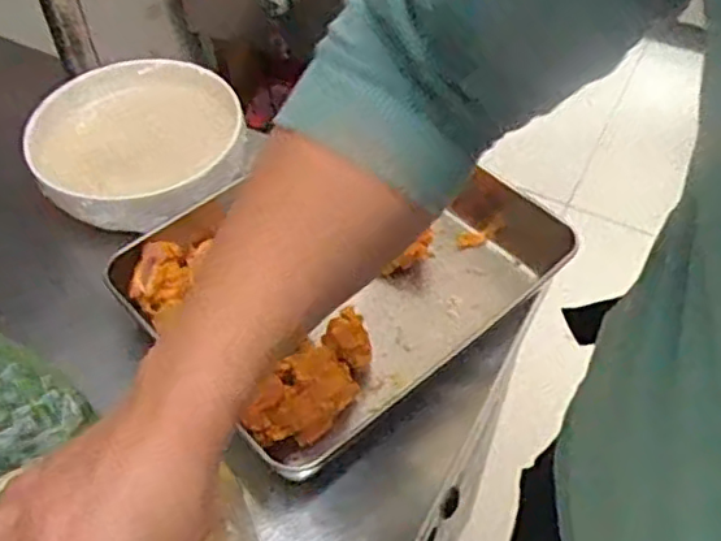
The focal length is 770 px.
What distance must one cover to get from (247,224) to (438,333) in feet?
0.966

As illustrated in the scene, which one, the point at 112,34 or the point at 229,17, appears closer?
the point at 112,34

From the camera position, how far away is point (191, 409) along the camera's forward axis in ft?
1.134

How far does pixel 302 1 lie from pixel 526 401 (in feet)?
2.516

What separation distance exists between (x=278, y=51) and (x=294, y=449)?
0.952 m

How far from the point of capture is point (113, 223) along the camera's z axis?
2.127 feet

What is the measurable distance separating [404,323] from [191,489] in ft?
0.984

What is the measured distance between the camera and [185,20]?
4.741 ft

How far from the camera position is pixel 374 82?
1.087 ft

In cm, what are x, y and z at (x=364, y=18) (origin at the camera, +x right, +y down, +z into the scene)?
(0.2, -10.7, 33.0)

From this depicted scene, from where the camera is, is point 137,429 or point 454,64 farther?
point 137,429

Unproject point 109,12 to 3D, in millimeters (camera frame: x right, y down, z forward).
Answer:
(-469, -482, 1421)

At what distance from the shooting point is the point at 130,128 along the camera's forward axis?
0.694 meters

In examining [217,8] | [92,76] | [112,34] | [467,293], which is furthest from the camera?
[217,8]

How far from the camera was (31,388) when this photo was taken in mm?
499

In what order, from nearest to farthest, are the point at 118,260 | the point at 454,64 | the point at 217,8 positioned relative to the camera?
the point at 454,64 < the point at 118,260 < the point at 217,8

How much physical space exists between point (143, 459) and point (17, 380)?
0.210 meters

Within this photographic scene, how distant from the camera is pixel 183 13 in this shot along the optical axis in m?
1.429

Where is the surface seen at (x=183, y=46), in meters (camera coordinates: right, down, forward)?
(-0.344, -0.436, 1.485)

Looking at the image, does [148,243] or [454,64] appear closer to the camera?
[454,64]

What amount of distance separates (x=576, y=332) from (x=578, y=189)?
11.5 centimetres

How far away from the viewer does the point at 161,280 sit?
59.1cm

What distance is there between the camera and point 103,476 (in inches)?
13.54
